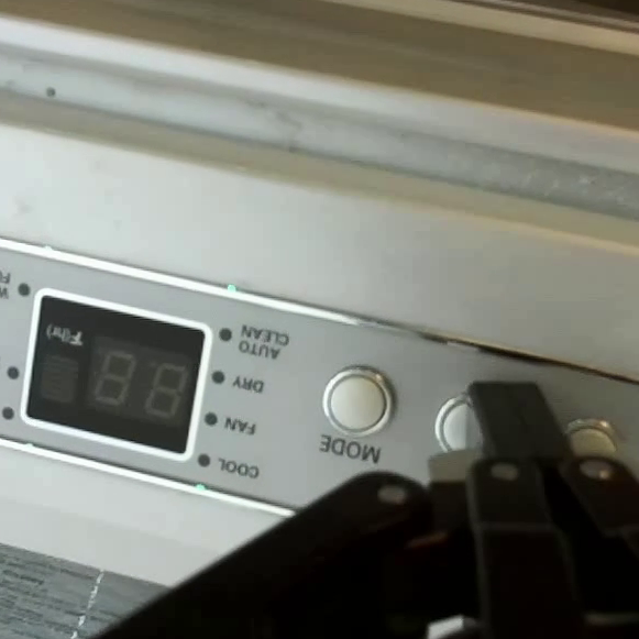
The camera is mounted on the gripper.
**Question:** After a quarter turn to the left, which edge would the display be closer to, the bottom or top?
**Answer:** bottom

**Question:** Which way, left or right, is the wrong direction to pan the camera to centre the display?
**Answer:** right

